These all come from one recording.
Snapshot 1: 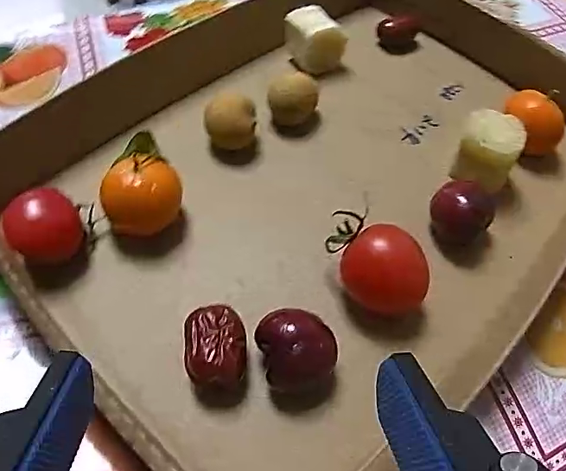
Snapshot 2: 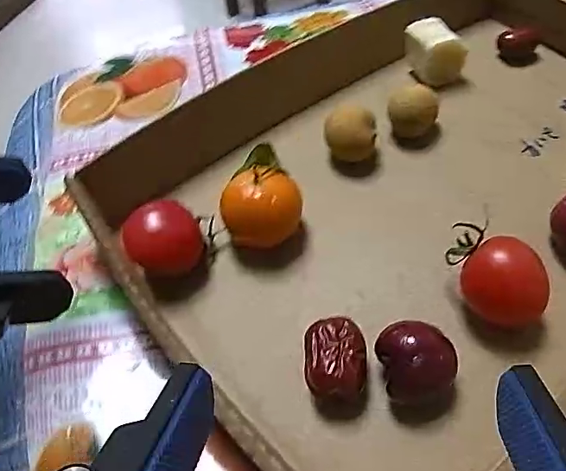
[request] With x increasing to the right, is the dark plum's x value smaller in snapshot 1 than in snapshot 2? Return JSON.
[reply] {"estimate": "yes"}
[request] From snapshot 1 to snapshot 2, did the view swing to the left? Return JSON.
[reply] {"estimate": "yes"}
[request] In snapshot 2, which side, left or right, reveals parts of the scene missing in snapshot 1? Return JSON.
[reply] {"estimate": "left"}
